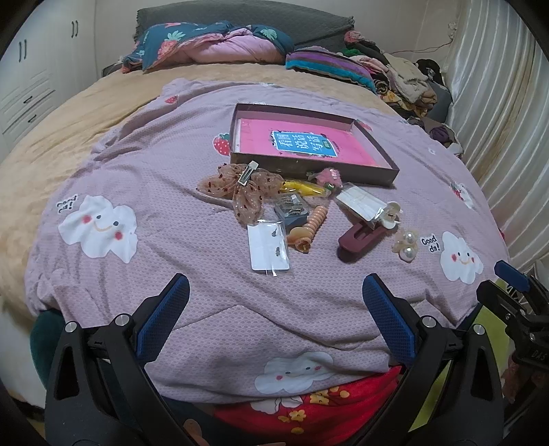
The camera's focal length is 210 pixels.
To make the pink book as far from the camera as the carded earrings, which way would the pink book need to move, toward the camera or away from the camera? toward the camera
If the camera were focused on the pink book, would switching to the carded earrings mean focusing nearer? yes
